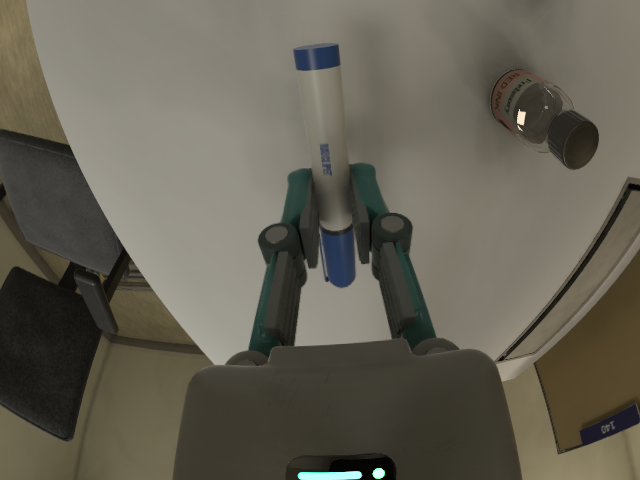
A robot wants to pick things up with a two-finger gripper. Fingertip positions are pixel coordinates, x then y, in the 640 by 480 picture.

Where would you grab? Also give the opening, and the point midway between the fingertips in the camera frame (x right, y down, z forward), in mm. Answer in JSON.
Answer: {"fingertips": [[518, 161], [567, 71]], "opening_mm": 62, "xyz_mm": [121, -66, 115]}

